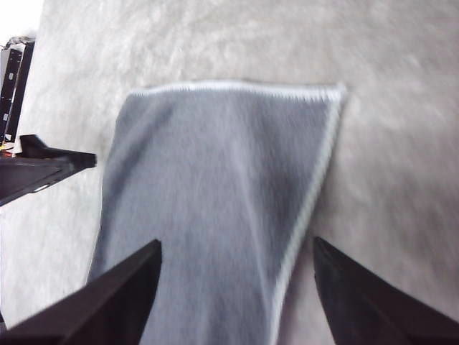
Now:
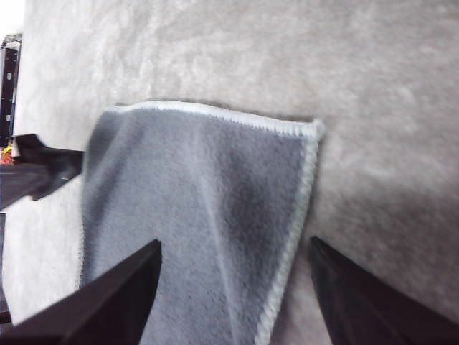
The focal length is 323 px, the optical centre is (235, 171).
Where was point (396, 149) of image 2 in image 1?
[405, 103]
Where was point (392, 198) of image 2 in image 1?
[401, 140]
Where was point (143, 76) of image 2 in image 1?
[173, 63]
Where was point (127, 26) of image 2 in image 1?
[158, 21]
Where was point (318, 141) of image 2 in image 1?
[342, 104]
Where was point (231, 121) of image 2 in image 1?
[262, 92]
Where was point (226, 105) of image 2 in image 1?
[257, 81]
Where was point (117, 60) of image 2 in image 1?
[147, 50]
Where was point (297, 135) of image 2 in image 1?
[323, 100]
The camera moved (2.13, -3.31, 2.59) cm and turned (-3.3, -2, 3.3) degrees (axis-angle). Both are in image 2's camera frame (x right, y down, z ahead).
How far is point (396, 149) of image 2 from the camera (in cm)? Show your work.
Match in image 1: (405, 103)
Lens distortion: small
With the camera's turn undone = (405, 103) rotated by (3.3, 2, -3.3) degrees = (417, 71)
Parallax in y = 71 - 149 = -78 px
Pixels from centre = 71 - 171 = -100 px
Depth = (focal length · move down - pixels from centre · move ahead) / parallax = (323 · (-3.31) - (-100) · 2.59) / (-78) = (-1069.13 - (-259)) / (-78) = -810.13 / (-78) = 10.4 cm
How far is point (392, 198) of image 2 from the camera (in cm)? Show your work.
Match in image 1: (401, 140)
Lens distortion: small
With the camera's turn undone = (401, 140) rotated by (3.3, 2, -3.3) degrees = (414, 110)
Parallax in y = 110 - 198 = -88 px
Pixels from centre = 110 - 171 = -61 px
Depth = (focal length · move down - pixels from centre · move ahead) / parallax = (323 · (-3.31) - (-61) · 2.59) / (-88) = (-1069.13 - (-157.99)) / (-88) = -911.14 / (-88) = 10.4 cm
